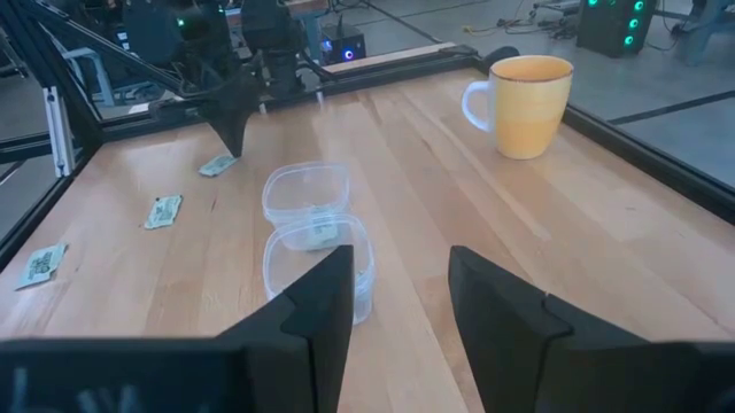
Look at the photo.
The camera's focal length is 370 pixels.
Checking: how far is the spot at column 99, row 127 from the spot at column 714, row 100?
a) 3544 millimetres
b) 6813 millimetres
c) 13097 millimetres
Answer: a
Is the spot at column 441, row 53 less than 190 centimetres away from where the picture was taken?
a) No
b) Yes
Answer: b
